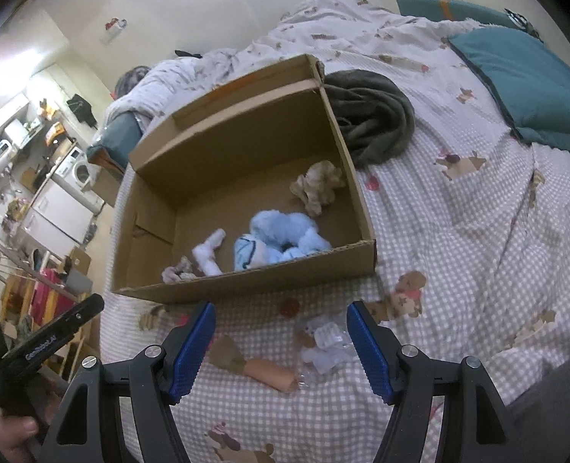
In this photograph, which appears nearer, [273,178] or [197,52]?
[273,178]

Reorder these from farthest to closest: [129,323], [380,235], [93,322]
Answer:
[93,322] → [129,323] → [380,235]

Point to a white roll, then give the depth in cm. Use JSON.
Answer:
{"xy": [208, 253], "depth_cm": 28.2}

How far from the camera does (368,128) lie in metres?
0.289

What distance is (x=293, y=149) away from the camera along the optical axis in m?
0.301

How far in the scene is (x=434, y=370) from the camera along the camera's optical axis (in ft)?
0.192

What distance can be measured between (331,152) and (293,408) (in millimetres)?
300

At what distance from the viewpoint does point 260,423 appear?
0.508 ft

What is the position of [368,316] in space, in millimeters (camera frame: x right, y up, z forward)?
(38, -38, 96)

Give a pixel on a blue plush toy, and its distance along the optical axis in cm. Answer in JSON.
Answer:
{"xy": [281, 236], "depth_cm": 24.8}

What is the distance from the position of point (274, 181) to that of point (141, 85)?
37.45 inches

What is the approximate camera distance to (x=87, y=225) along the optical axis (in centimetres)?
204.9

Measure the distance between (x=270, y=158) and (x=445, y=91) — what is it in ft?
1.183

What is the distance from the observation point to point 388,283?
199 mm

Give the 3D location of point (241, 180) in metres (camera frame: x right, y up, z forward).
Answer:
(-0.065, 0.078, 0.344)

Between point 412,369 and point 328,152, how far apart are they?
289 millimetres

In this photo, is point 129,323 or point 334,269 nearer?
point 334,269

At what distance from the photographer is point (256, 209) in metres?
0.312

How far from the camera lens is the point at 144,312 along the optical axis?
295 millimetres

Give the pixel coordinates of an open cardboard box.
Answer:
[246, 285]
